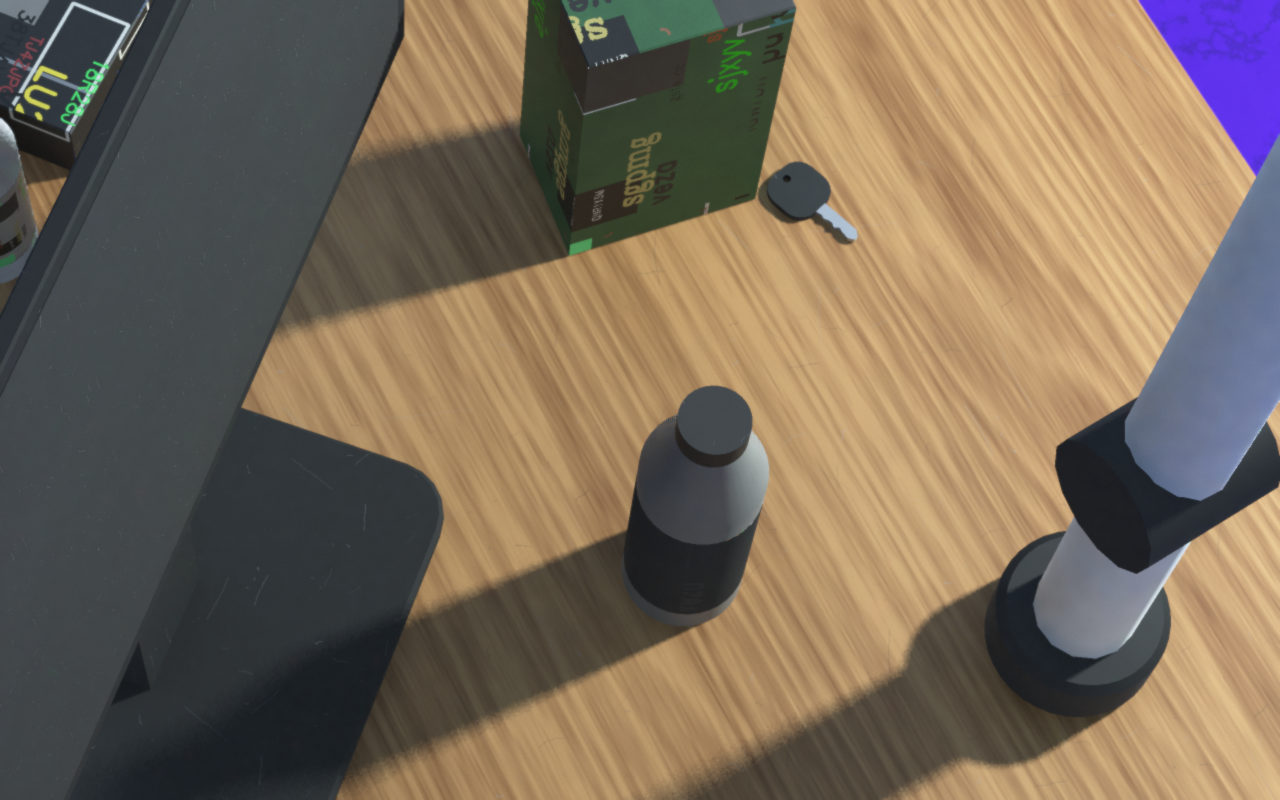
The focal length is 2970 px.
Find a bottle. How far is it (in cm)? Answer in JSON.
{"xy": [695, 509], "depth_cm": 120.1}
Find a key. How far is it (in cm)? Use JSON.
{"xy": [806, 197], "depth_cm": 140.0}
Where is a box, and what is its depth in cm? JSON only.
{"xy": [648, 109], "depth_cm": 128.1}
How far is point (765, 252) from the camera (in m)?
1.391
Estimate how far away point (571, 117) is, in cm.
128.8
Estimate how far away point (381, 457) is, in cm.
132.3
